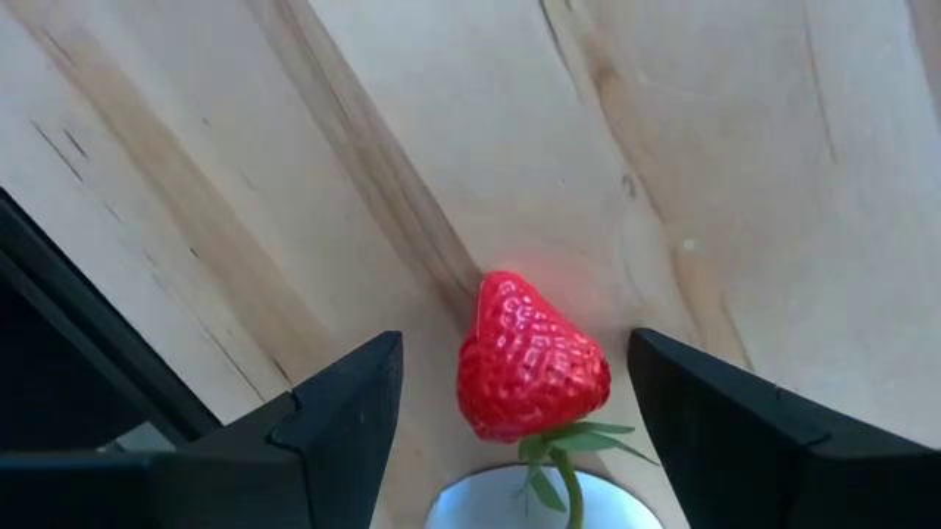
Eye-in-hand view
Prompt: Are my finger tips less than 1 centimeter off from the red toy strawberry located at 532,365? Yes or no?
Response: no

